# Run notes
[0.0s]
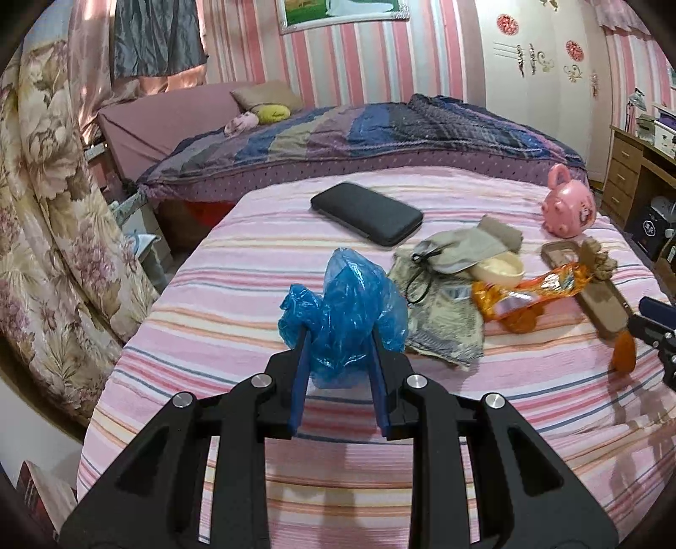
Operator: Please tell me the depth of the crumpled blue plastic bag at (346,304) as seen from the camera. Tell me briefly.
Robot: I'd estimate 11.5 centimeters.
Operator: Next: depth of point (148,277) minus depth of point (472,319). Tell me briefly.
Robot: It's 35.0 centimeters farther away.
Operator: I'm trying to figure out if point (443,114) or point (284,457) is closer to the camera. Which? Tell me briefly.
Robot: Point (284,457) is closer to the camera.
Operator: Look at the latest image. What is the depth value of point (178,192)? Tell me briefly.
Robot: Close to 102.4 centimeters.
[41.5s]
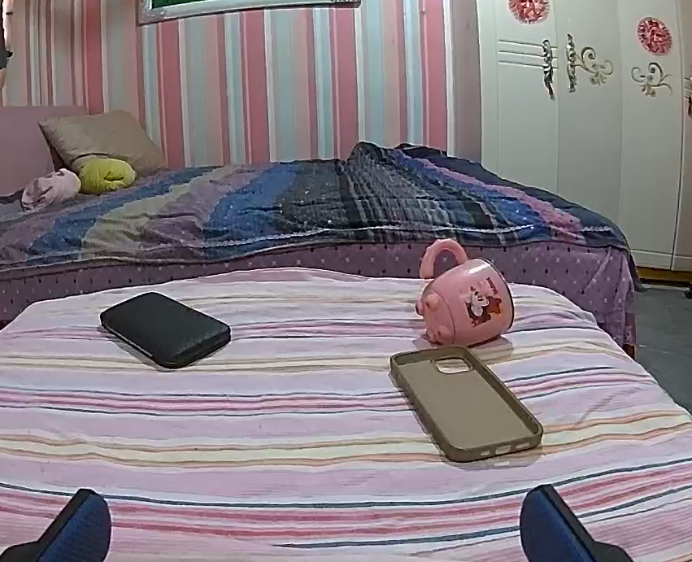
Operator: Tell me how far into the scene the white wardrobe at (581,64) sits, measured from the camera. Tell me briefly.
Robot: The depth is 219.7 centimeters.
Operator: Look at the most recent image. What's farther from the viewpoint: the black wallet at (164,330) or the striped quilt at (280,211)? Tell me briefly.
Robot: The more distant is the striped quilt.
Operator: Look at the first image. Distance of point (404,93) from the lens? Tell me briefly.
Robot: It's 217.9 centimeters away.
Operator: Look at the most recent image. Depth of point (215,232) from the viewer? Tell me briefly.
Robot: Around 108.0 centimeters.
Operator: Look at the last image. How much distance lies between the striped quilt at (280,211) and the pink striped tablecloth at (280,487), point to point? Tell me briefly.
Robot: 91.0 centimeters or so.
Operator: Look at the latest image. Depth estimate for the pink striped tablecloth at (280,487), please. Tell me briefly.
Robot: Roughly 28.1 centimeters.
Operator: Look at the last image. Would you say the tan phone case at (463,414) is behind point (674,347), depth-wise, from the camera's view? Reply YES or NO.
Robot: NO
